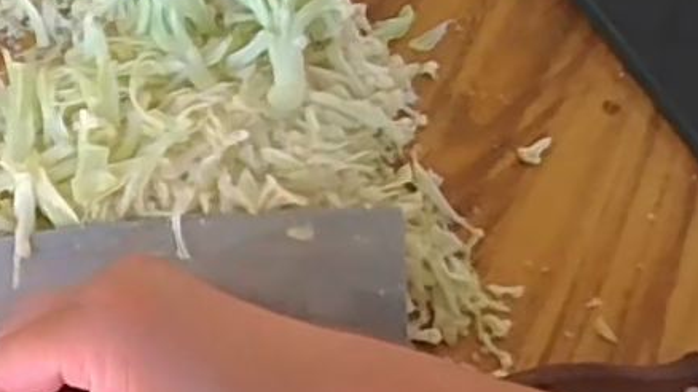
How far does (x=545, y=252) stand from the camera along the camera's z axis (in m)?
0.41

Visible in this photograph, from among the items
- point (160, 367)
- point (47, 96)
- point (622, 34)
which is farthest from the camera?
point (622, 34)

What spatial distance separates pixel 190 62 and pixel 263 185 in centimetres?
6.9

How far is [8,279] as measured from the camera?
0.36 metres

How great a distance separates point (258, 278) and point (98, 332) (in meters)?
0.13

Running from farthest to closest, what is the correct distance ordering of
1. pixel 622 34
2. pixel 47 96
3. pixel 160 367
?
pixel 622 34
pixel 47 96
pixel 160 367

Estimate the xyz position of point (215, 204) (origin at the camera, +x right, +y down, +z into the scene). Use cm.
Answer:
(-5.6, 0.3, 37.2)

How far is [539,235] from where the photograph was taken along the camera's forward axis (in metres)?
0.41

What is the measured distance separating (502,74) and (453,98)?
0.03m

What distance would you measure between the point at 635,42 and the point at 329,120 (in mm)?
147

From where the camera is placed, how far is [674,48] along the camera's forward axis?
422 mm

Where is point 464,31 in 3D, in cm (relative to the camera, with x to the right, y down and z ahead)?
(5.6, -8.1, 44.5)

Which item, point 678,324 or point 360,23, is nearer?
point 678,324

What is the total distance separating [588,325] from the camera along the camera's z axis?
1.294 feet

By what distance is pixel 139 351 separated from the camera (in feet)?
0.81

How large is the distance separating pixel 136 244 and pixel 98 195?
0.03 metres

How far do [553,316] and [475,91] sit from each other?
10.8 cm

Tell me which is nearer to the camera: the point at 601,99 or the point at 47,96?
the point at 47,96

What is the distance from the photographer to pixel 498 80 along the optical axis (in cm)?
43.5

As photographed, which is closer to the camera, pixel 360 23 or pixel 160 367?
pixel 160 367

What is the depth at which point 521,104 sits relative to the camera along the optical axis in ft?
1.41

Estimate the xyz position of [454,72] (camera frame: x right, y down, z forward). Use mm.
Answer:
(49, -59, 434)

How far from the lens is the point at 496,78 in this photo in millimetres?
435
